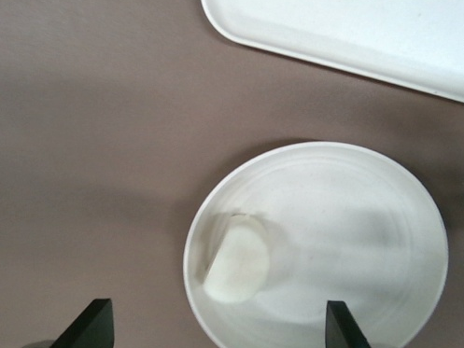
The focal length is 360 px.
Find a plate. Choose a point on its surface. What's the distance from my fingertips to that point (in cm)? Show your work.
Where the fingertips would meet: at (219, 321), depth ≈ 16.4 cm
Plate: at (354, 225), depth ≈ 27.9 cm
Forward = object depth - fingertip depth = 27.9 - 16.4 = 11.5 cm
Right of the fingertips ≈ 9.7 cm
Down from the fingertips ≈ -3.1 cm
Straight-line distance = √(forward² + right² + down²) = √(11.5² + 9.7² + (-3.1)²) = 15.4 cm
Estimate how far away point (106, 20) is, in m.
0.250
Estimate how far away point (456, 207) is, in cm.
27.7
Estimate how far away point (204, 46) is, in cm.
25.3
